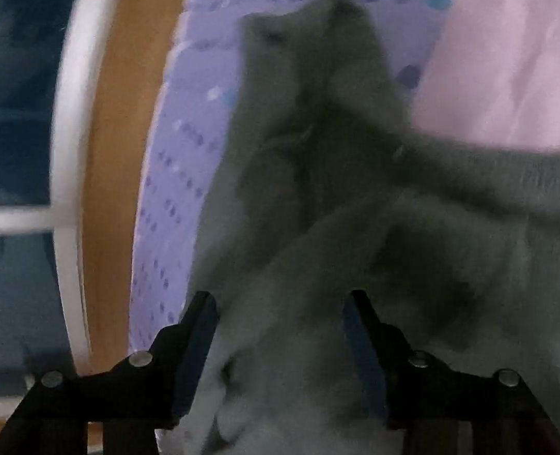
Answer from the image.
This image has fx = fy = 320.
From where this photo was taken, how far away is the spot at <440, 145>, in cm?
It's about 11.1 cm away.
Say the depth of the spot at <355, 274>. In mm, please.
About 142 mm.
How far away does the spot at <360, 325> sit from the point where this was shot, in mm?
102 mm, roughly.
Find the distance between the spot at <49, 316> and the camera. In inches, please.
I'd say 21.6 in.
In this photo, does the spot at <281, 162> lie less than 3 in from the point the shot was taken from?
No.
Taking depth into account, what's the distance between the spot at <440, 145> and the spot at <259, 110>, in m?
I'd say 0.101 m.
